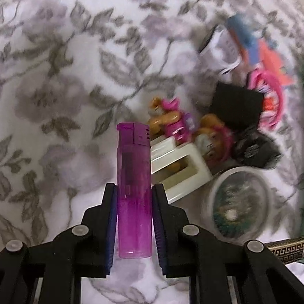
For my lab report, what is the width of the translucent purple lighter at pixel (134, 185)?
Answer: That'd be about 1.9 cm.
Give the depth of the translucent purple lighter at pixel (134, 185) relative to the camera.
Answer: It's roughly 11.6 cm from the lens.
